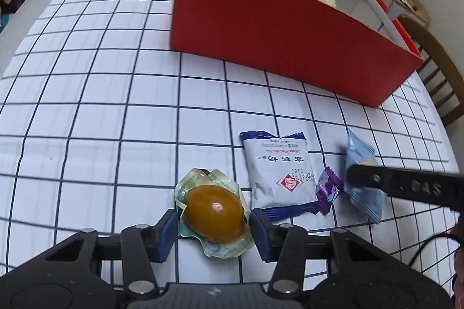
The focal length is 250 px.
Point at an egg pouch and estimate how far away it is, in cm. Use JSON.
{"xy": [279, 163], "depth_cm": 19.7}
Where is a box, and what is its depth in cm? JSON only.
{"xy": [246, 10], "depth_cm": 19.3}
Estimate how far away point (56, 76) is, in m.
0.21
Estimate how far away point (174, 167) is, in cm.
19.6
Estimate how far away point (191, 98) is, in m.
0.23
